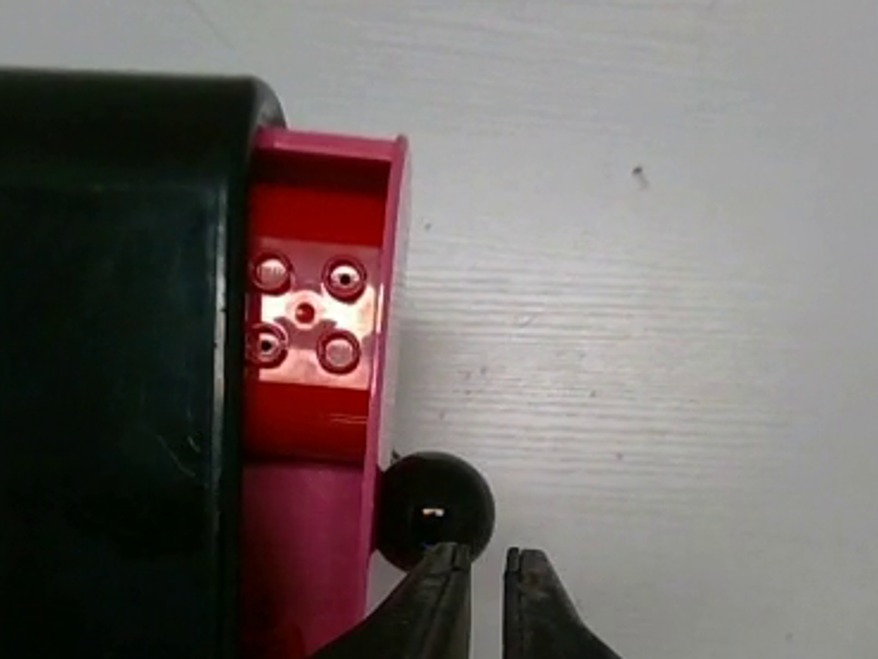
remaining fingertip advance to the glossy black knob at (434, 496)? 2 inches.
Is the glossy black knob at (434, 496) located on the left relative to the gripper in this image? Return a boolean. True
